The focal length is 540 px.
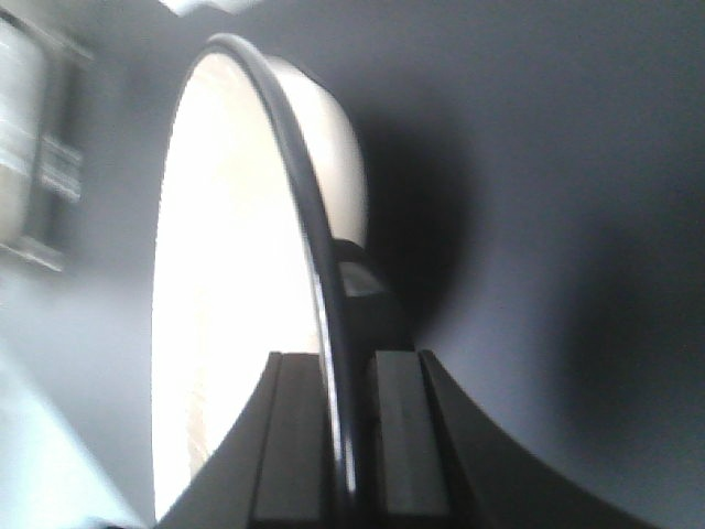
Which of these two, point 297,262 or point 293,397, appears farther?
point 297,262

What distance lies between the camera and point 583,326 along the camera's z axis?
25.2 centimetres

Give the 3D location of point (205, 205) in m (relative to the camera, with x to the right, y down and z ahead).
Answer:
(-0.073, -0.021, 0.270)

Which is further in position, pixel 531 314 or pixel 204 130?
pixel 531 314

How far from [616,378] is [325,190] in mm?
150

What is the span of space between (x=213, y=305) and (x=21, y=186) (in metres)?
0.803

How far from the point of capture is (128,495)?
53.0cm

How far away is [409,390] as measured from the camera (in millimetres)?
95

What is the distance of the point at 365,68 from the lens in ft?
1.318

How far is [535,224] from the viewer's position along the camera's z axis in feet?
0.915

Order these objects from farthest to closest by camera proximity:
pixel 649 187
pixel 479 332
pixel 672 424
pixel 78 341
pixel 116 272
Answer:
pixel 78 341, pixel 116 272, pixel 479 332, pixel 649 187, pixel 672 424

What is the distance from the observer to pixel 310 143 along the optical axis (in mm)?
240

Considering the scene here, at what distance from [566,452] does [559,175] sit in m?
0.131

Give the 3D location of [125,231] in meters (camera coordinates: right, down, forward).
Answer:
(-0.296, -0.021, 0.708)

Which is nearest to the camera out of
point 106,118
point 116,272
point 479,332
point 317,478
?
point 317,478

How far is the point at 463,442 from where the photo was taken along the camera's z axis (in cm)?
7.8

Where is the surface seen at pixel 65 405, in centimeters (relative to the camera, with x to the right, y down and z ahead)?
(-40.9, 22.2, 77.9)

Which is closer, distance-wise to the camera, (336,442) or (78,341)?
(336,442)

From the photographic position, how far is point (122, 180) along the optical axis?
29.17 inches

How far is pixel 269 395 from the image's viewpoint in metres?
0.096

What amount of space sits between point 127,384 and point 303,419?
0.594 metres

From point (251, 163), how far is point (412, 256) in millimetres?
125

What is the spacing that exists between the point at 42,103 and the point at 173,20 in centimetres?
37.9
